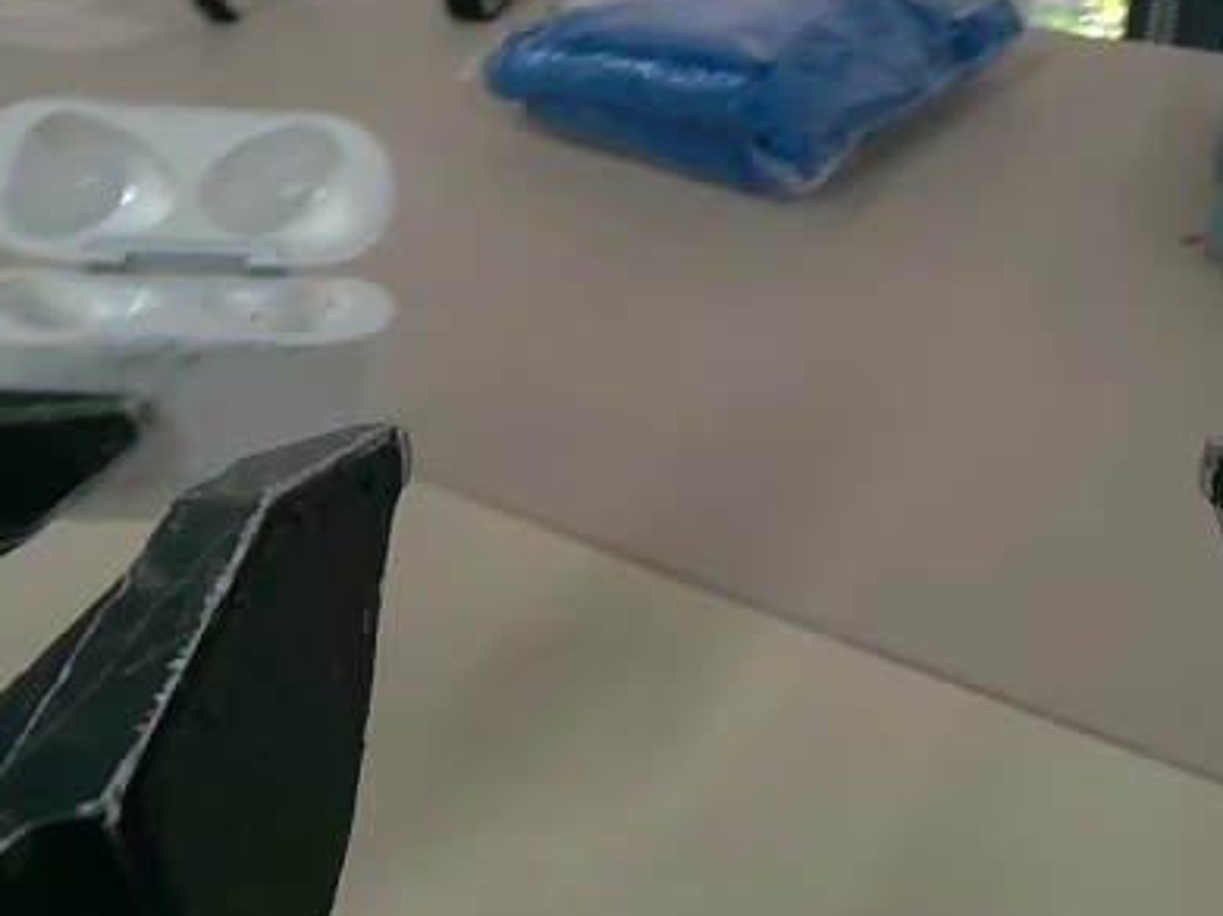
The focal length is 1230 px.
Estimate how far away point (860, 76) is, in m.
0.427
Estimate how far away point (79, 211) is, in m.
0.161
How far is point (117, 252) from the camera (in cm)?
16.0
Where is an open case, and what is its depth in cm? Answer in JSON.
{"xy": [180, 252], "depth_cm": 16.2}
